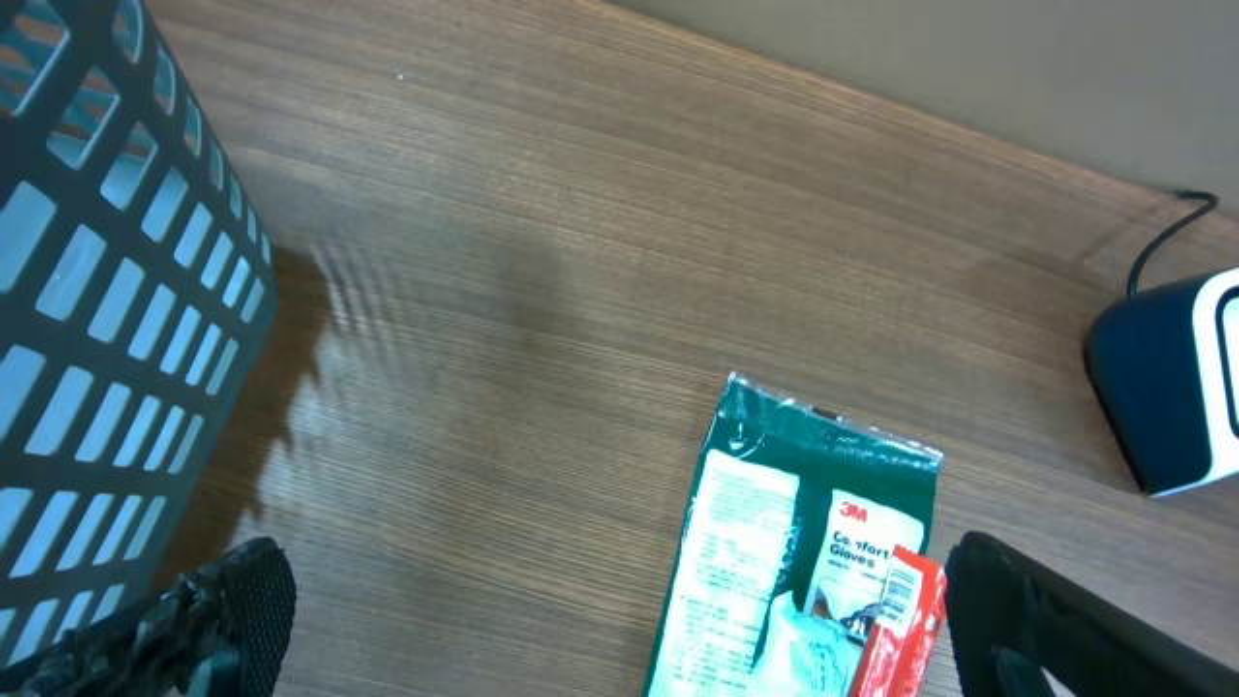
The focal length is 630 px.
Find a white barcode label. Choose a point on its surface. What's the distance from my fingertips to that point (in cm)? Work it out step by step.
Where the fingertips would meet: pixel (614, 572), depth ≈ 9.5 cm
White barcode label: pixel (901, 597), depth ≈ 33.4 cm
Ahead = object depth − fingertip depth = 33.4 − 9.5 = 23.9 cm
Right of the fingertips ≈ 15.1 cm
Down from the fingertips ≈ 9.9 cm
Distance = √(ahead² + right² + down²) = √(23.9² + 15.1² + 9.9²) = 30.0 cm
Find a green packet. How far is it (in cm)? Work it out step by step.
Location: (815, 486)
Edge pixels: (683, 533), (886, 581)
Apparent size = √((886 − 683)² + (581 − 533)²) = 209 px
Actual size ≈ 11.3 cm
Distance from the camera = focal length × actual size / apparent size = 630 × 11.3 / 209 = 34.1 cm
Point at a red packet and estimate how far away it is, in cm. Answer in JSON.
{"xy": [897, 657], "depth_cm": 32.5}
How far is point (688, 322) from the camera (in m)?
0.38
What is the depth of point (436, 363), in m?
0.35
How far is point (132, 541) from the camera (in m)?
0.25
